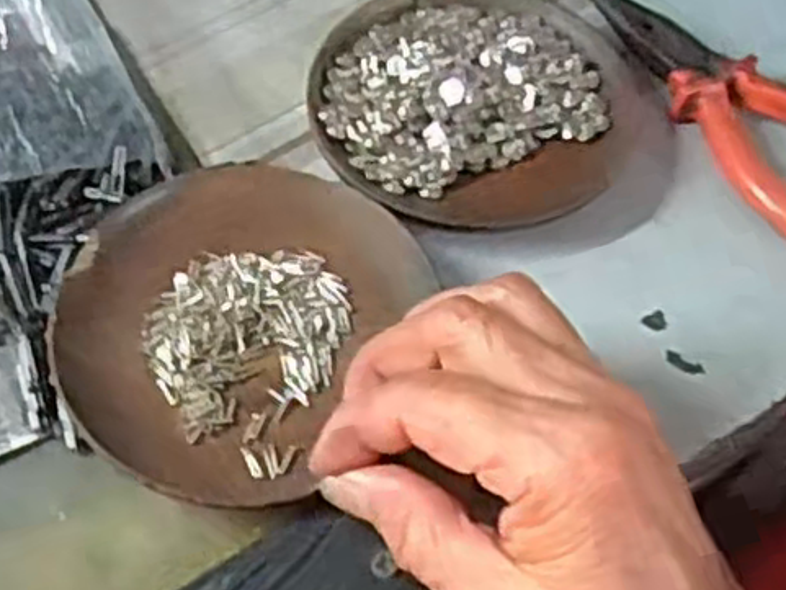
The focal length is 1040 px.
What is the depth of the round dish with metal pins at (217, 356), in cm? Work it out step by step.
Edge pixels: (331, 180), (142, 483)
True size ≈ 11.1 cm
Size in the image = √((331 − 142)² + (483 − 180)²) = 357 px
Distance from the camera = focal length × true size ÷ size in the image = 1040 × 11.1 ÷ 357 = 32.3 cm
